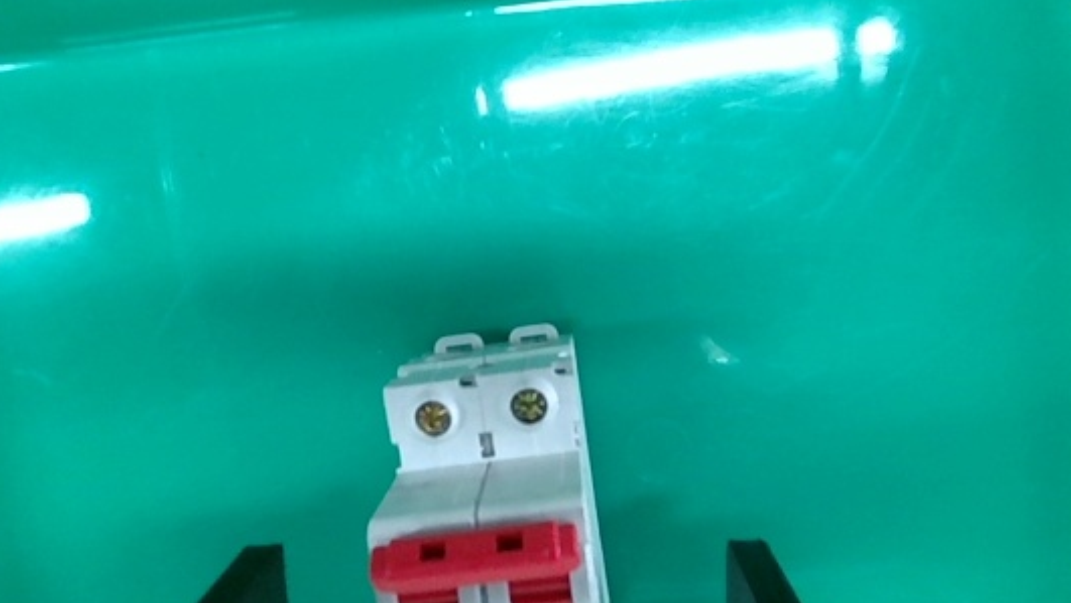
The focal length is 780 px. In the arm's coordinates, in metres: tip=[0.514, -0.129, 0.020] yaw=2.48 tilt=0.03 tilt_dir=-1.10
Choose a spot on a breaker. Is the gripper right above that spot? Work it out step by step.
Breaker: pixel (491, 567)
Where the gripper would land: (506, 559)
Gap right in the picture ≈ 0.001 m
Gap up in the picture ≈ 0.016 m
Picture right, in the arm's axes = (cos(yaw), sin(yaw)) = (cos(2.48), sin(2.48)) = (-0.789, 0.614)
Picture up, in the arm's axes = (-sin(yaw), cos(yaw)) = (-0.614, -0.789)
Move = gap right · picture right + gap up · picture up = 0.001 · (-0.789, 0.614) + 0.016 · (-0.614, -0.789) = (-0.011, -0.012) m
Target = tip + move = (0.514, -0.129) + (-0.011, -0.012) = (0.503, -0.141) m
Distance to move = √((-0.011)² + (-0.012)²) = 0.016 m
Lined up (within 0.02 m)? 0.016 < 0.02, so yes
